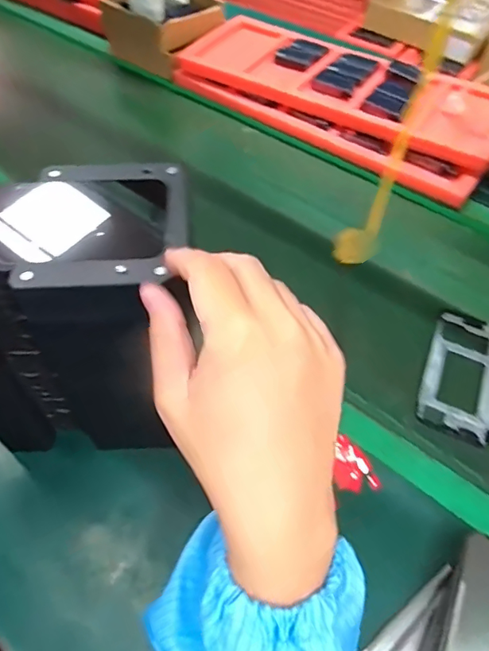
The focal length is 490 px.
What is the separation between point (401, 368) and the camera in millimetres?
554

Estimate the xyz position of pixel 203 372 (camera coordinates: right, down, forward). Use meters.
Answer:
(-0.019, 0.021, 0.228)

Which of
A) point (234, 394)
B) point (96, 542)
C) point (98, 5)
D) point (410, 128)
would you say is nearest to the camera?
point (234, 394)

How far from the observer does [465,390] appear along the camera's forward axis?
0.555 metres

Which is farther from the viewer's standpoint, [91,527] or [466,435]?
[466,435]

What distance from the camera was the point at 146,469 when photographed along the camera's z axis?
1.585 feet

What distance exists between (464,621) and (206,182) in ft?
1.963

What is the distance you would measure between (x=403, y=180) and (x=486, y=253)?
15.8 cm

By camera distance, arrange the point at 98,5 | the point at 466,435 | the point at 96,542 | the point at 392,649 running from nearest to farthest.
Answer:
the point at 392,649, the point at 96,542, the point at 466,435, the point at 98,5

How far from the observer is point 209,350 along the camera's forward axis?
8.67 inches

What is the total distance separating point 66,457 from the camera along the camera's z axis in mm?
488

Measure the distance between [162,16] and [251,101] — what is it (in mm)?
238

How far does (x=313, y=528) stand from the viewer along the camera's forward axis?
9.36 inches

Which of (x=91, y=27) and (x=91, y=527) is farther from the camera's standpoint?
(x=91, y=27)

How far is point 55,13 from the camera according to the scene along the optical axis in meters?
0.967

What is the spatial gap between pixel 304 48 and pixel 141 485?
2.628 feet

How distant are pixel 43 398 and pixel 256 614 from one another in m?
0.283

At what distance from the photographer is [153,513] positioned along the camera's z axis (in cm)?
46.3

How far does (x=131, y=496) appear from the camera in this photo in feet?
1.552

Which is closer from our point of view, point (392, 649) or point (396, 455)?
point (392, 649)

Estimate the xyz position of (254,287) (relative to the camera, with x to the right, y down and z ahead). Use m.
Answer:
(0.004, -0.019, 0.227)

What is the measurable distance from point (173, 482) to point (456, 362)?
0.340 m

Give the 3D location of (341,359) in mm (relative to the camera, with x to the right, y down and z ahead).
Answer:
(49, 16, 253)
